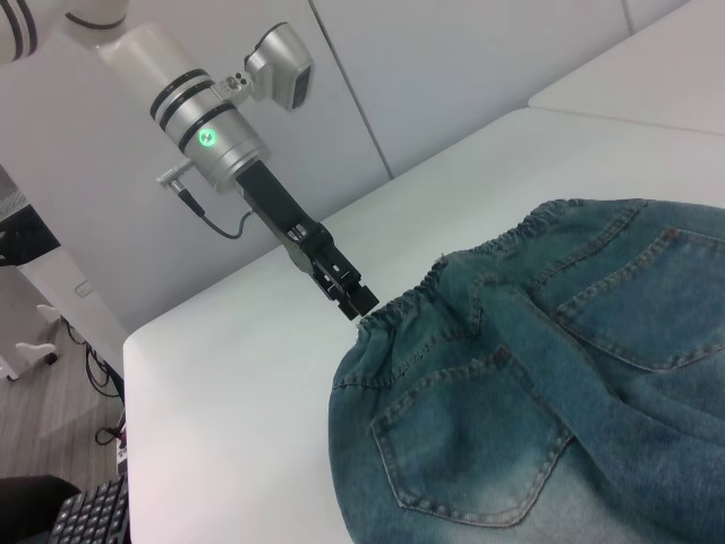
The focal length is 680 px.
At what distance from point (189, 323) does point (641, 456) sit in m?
0.568

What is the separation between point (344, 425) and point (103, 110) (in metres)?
0.482

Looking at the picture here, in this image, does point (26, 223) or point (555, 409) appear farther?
point (26, 223)

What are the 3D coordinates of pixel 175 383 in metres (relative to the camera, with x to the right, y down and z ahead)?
(-0.193, 0.108, 0.680)

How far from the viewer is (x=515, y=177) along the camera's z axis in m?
0.738

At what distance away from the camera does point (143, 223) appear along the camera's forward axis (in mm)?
832

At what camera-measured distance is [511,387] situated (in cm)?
44.9

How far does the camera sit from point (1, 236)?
5.492 ft

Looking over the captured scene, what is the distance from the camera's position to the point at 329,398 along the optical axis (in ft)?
1.770

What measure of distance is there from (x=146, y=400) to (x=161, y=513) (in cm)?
18.6

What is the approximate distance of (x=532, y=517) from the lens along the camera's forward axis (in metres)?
0.363

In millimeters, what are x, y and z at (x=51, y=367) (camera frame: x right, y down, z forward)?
(-1551, 457, 3372)

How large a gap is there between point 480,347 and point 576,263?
10.7 centimetres

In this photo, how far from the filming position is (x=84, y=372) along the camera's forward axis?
123.34 inches

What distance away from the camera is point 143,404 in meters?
0.674

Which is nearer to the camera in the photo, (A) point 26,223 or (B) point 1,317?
(A) point 26,223

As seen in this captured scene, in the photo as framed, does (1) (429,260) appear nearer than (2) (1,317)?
Yes

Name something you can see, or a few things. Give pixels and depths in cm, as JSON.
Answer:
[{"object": "keyboard", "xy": [96, 516], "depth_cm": 57.7}]
